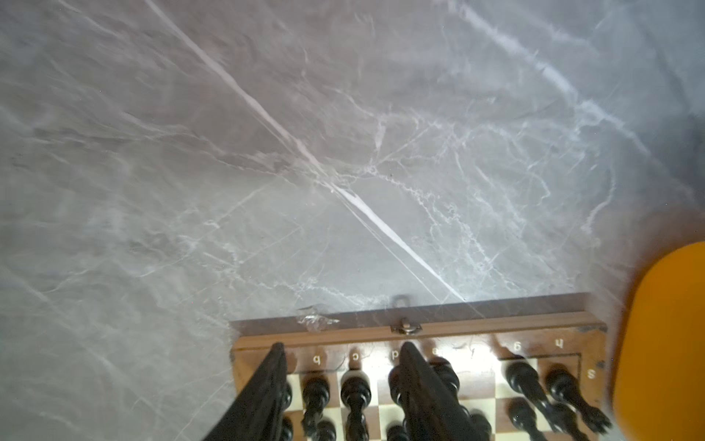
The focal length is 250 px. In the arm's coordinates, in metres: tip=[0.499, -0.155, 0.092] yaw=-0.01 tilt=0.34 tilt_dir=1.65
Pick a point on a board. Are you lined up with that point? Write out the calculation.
Board: at (554, 340)
Spot straight below the gripper: (345, 280)
Gap right in the picture ≈ 0.131 m
Gap up in the picture ≈ -0.031 m
Picture right, in the arm's axes = (cos(yaw), sin(yaw)) = (cos(-0.01), sin(-0.01)) = (1.000, -0.010)
Picture up, in the arm's axes = (-sin(yaw), cos(yaw)) = (0.010, 1.000)
Move = gap right × picture right + gap up × picture up = 0.131 × (1.000, -0.010) + (-0.031) × (0.010, 1.000) = (0.131, -0.032) m
New position = tip + move = (0.499, -0.155) + (0.131, -0.032) = (0.630, -0.187) m
Length of the move = √(0.131² + (-0.032)²) = 0.135 m
Lined up (within 0.02 m)? 0.135 ≥ 0.02, so no
